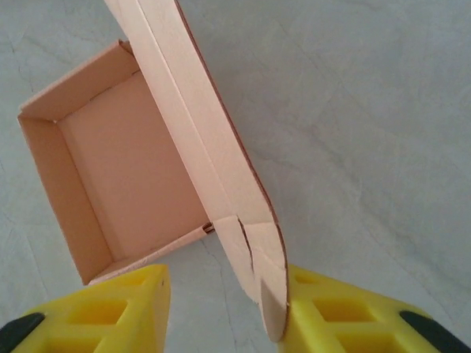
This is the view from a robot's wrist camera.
Input: For alignment with the salmon paper box at [145, 169], is a rightward move of the end effector required?
Output: no
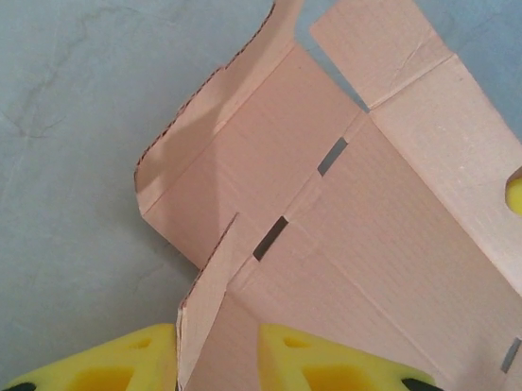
Input: For alignment with the cardboard at [392, 263], is a rightward move of the end effector required?
Output: yes
